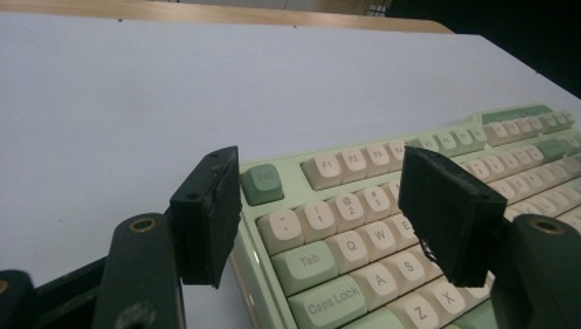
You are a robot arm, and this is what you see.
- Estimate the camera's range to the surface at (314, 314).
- about 12 centimeters
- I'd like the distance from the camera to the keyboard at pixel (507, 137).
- about 24 centimeters
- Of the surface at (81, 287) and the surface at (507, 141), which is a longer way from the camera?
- the surface at (507, 141)
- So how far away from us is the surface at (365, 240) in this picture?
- about 15 centimeters
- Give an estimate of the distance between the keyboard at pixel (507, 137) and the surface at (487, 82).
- about 21 centimeters
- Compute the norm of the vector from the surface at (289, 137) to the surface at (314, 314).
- about 14 centimeters
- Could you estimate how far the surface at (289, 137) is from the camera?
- about 23 centimeters
